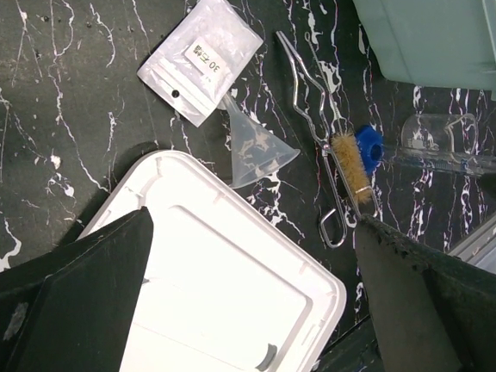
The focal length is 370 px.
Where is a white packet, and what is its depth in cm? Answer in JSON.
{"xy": [195, 65], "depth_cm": 27.5}
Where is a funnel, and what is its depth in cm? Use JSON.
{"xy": [263, 154], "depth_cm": 33.3}
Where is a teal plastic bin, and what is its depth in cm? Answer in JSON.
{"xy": [471, 21], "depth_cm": 29.3}
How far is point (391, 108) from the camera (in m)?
0.445
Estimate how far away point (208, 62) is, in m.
0.280
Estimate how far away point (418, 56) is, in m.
0.355
